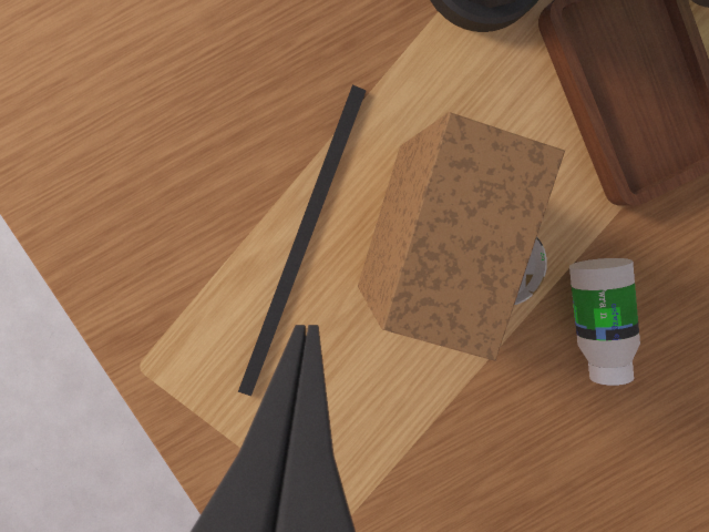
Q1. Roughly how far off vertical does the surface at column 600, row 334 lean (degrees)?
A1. 50°

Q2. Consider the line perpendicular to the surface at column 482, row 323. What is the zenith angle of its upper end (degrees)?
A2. 0°

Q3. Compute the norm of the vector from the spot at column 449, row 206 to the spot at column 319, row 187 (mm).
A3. 148 mm

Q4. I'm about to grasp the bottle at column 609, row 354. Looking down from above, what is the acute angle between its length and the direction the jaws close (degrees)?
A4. 80°

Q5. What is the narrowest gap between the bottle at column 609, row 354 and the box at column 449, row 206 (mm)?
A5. 86 mm

